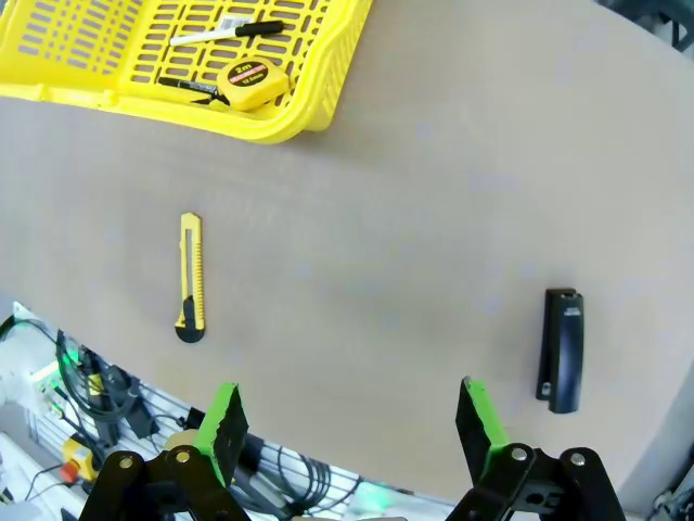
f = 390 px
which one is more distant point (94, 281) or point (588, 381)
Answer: In terms of distance to the camera, between point (94, 281) and point (588, 381) the larger belongs to point (94, 281).
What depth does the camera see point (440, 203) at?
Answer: The z-distance from the camera to point (440, 203) is 14.2 inches.
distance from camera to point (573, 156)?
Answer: Looking through the camera, point (573, 156) is about 13.0 inches away.
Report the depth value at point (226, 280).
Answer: The camera is separated from point (226, 280) by 16.1 inches.
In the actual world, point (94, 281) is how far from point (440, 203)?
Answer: The real-world distance between point (94, 281) and point (440, 203) is approximately 17.1 inches.
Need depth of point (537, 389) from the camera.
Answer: The depth of point (537, 389) is 14.4 inches.
